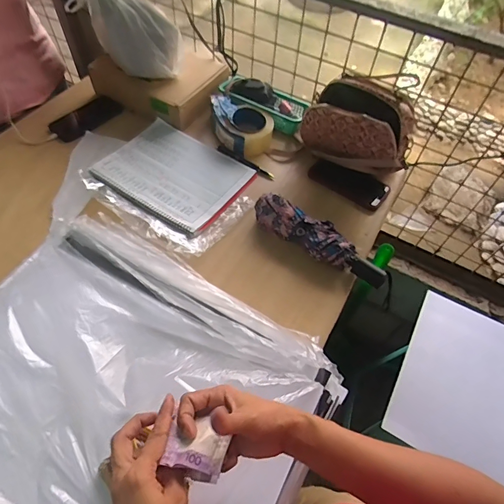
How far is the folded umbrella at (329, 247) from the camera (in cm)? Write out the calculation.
Edges: (257, 200), (387, 279)
Real size ≈ 27.4 cm
Size in the image = √((387 − 257)² + (279 − 200)²) = 152 px
Focal length ≈ 380 px
Depth = focal length × real size / size in the image = 380 × 27.4 / 152 = 68.5 cm
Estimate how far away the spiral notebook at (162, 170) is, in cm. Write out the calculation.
Edges: (90, 168), (255, 176)
Real size ≈ 35.1 cm
Size in the image = √((255 − 90)² + (176 − 168)²) = 165 px
Depth = focal length × real size / size in the image = 380 × 35.1 / 165 = 80.8 cm
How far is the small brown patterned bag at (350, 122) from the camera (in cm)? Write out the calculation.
Edges: (300, 123), (415, 122)
Real size ≈ 23.9 cm
Size in the image = √((415 − 300)² + (123 − 122)²) = 115 px
Depth = focal length × real size / size in the image = 380 × 23.9 / 115 = 79.0 cm
